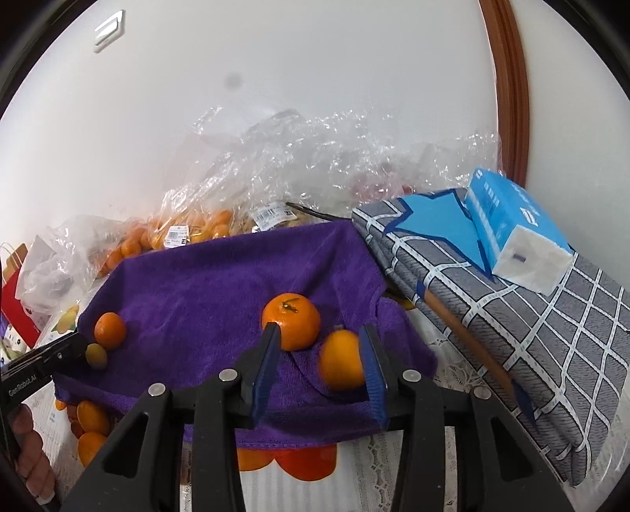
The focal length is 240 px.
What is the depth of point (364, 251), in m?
0.214
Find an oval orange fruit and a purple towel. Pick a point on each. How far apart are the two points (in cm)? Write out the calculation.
Oval orange fruit: at (296, 315), depth ≈ 16.0 cm
Purple towel: at (191, 305), depth ≈ 22.7 cm
Difference across the image ≈ 11.9 cm
Depth difference = 22.7 − 16.0 = 6.7 cm
Distance = √(difference across the image² + depth difference²) = √(11.9² + 6.7²) = 13.7 cm
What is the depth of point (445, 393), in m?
0.067
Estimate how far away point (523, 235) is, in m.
0.143
